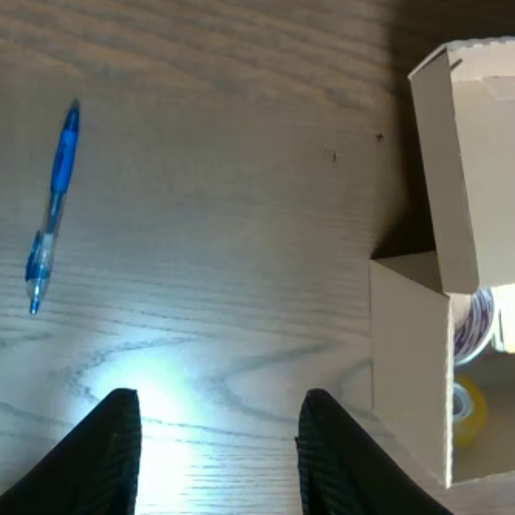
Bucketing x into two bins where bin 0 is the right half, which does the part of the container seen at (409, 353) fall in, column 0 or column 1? column 0
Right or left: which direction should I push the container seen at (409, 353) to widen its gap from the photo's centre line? right
